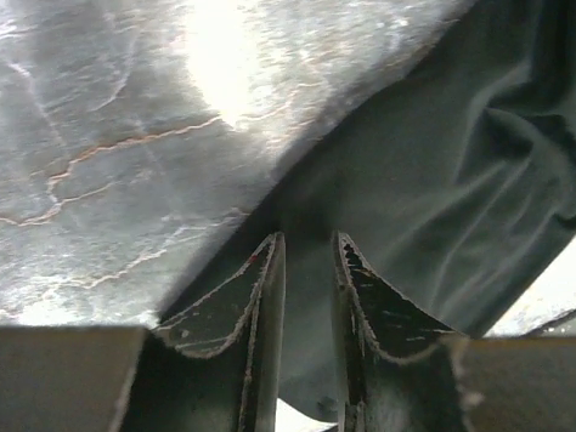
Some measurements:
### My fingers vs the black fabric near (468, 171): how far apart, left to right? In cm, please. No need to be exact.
Should be 6 centimeters to the right.

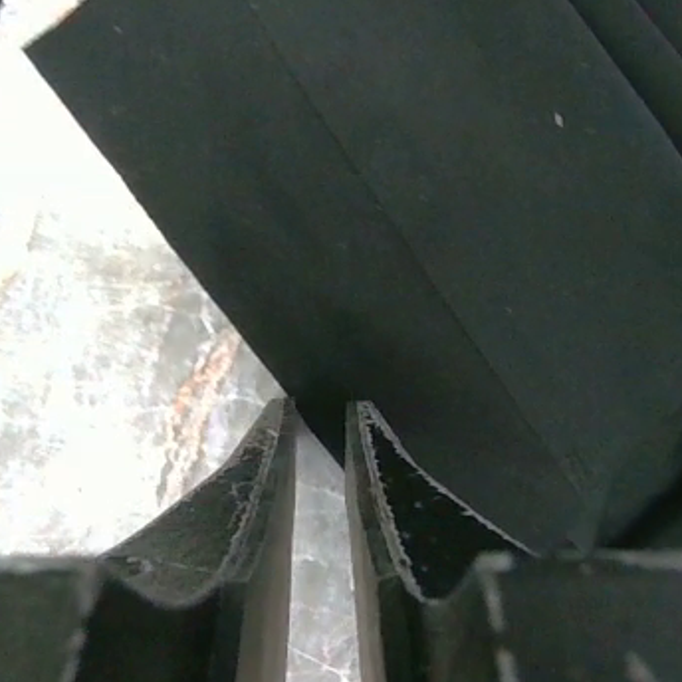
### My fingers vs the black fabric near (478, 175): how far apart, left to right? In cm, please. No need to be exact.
Should be 3 centimeters to the right.

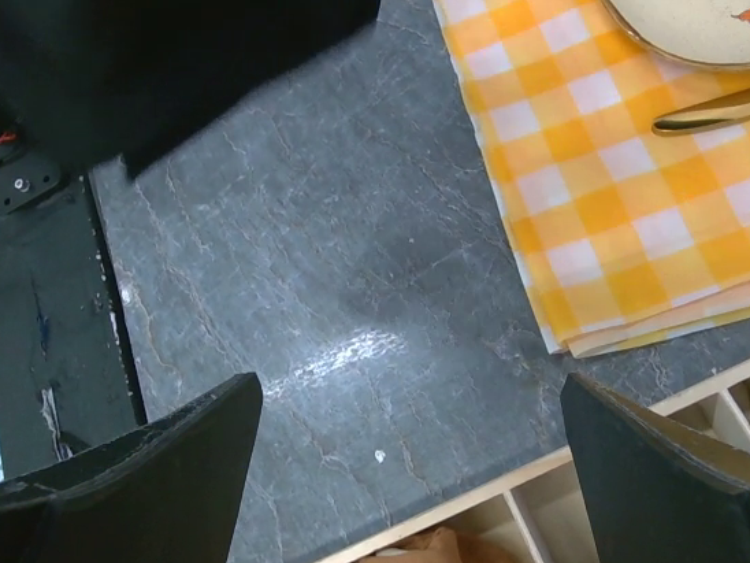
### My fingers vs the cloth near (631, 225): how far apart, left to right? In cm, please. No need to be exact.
Should be 13 centimeters to the right.

